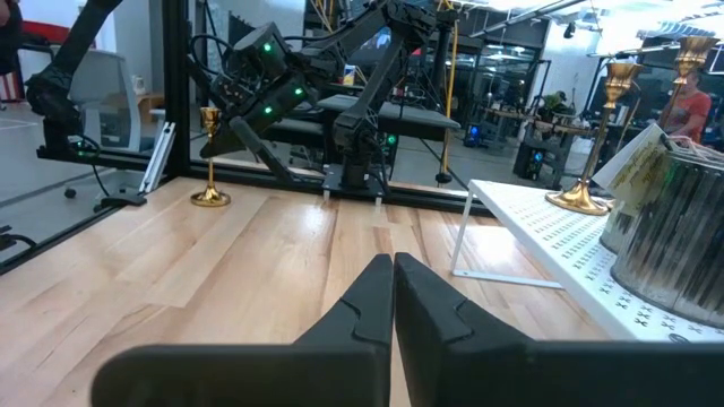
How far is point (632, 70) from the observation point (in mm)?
391

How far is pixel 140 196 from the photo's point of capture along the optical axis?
61.7cm

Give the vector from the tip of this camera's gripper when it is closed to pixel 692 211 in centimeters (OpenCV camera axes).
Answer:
(18.4, -1.5, 10.4)

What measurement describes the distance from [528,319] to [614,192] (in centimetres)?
23.2

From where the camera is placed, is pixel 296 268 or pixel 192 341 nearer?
pixel 192 341

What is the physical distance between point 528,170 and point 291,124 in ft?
13.088

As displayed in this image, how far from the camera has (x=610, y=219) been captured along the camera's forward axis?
32.1 centimetres

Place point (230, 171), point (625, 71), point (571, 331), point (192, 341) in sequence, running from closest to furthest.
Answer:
point (192, 341)
point (625, 71)
point (571, 331)
point (230, 171)

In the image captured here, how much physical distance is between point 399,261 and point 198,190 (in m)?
0.674

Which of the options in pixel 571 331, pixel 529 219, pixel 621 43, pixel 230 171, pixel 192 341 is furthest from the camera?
pixel 621 43

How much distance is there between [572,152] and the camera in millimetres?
4364

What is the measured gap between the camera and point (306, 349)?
36 millimetres

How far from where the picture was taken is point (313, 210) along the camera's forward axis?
677 mm

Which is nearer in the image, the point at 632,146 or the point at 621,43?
the point at 632,146

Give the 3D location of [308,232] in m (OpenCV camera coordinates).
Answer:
(-0.081, 0.042, 0.583)

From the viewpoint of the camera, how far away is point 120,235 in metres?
0.496

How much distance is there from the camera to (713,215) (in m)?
0.205

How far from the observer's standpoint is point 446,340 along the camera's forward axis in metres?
0.060

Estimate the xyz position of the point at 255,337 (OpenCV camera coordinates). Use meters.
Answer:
(-0.099, 0.125, 0.348)

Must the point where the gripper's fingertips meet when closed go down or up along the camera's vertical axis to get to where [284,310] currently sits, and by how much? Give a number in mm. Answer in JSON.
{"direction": "down", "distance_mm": 93}

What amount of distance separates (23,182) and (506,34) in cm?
496.4

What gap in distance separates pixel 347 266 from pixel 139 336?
9.99 inches

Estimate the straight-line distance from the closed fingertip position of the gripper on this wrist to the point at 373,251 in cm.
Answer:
44.8

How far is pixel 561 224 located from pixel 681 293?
14.6 centimetres

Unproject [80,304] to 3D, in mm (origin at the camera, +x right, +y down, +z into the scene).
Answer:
(-272, 96, 356)

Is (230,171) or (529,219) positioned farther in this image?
(230,171)

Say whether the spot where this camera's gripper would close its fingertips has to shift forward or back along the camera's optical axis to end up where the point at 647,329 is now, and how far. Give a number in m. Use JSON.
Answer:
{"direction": "forward", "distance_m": 0.093}
